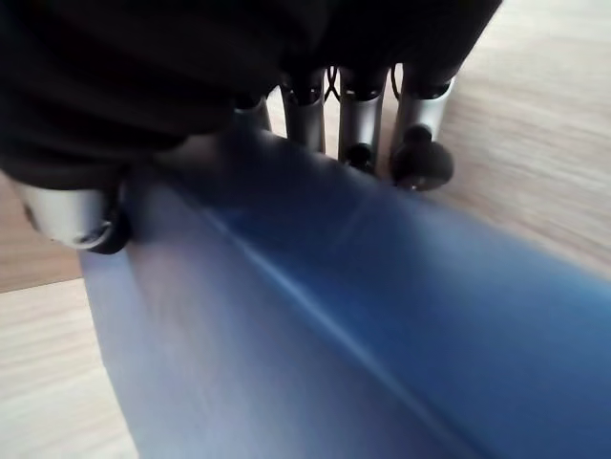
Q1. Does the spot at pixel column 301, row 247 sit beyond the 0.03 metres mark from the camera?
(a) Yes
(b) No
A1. (a)

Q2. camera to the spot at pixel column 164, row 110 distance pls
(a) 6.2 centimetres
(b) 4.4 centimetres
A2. (a)

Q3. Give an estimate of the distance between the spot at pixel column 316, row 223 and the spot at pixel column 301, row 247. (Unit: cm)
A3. 0.9 centimetres

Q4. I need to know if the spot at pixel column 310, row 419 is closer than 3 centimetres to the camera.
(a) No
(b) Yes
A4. (a)

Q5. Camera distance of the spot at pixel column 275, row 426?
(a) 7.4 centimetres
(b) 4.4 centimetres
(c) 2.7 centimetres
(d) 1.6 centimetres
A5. (a)

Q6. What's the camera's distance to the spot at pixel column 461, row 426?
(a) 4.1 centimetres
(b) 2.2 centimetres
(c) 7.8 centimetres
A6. (a)

